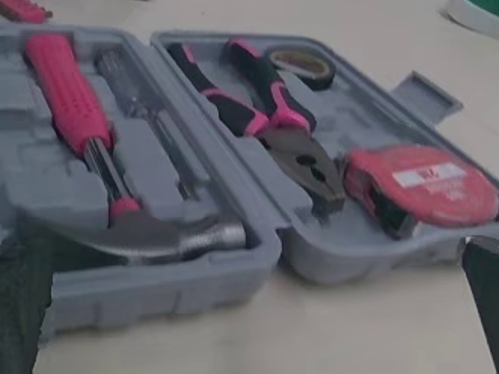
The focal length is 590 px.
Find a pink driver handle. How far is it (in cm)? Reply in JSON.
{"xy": [79, 118], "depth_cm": 24.8}
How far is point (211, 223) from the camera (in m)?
0.207
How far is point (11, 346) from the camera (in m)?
0.080
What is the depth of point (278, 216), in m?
0.219
